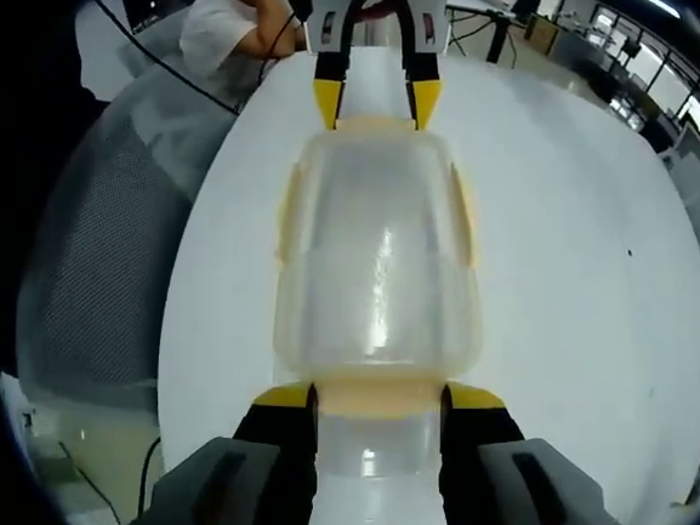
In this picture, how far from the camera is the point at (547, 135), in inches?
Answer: 11 inches
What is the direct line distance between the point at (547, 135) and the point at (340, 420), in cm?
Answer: 48 centimetres
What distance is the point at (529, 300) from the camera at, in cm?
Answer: 20 centimetres
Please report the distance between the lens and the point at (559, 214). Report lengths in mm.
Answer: 229 millimetres
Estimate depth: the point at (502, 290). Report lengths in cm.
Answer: 20 centimetres
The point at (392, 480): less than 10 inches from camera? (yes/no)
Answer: yes
